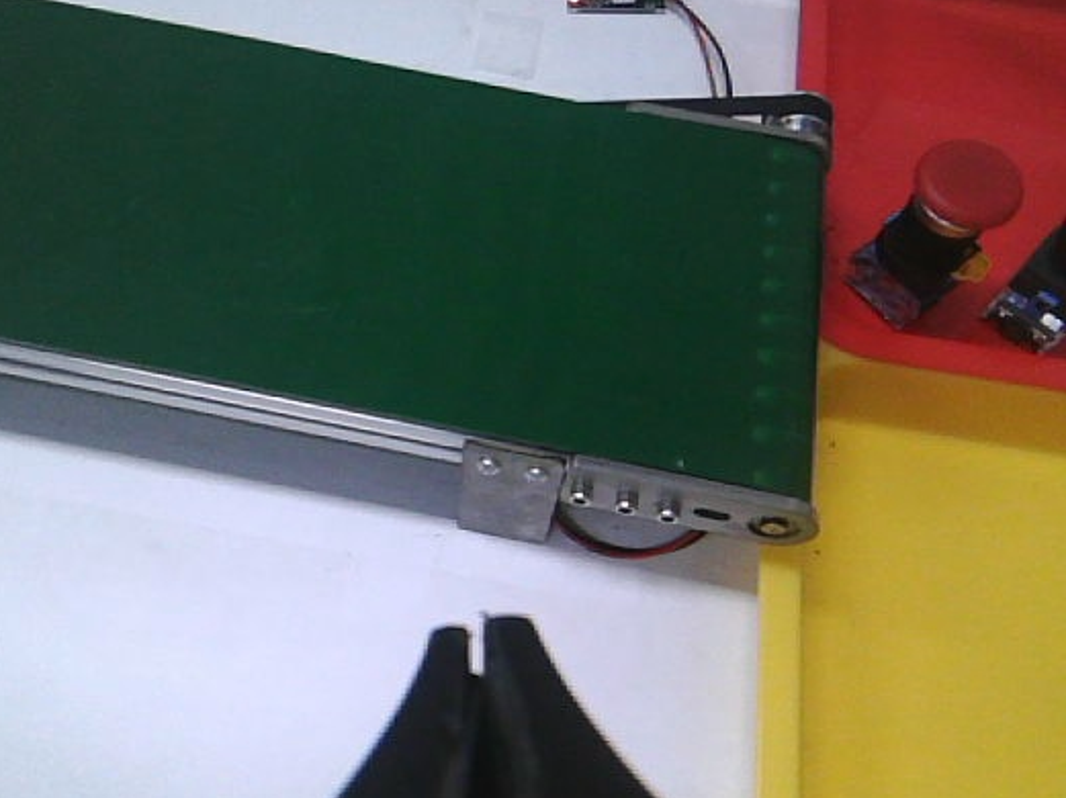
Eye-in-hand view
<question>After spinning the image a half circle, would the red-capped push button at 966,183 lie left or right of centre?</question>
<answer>left</answer>
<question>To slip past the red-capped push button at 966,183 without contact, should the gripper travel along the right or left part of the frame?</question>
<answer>left</answer>
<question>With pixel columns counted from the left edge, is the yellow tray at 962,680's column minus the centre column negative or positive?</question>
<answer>positive</answer>
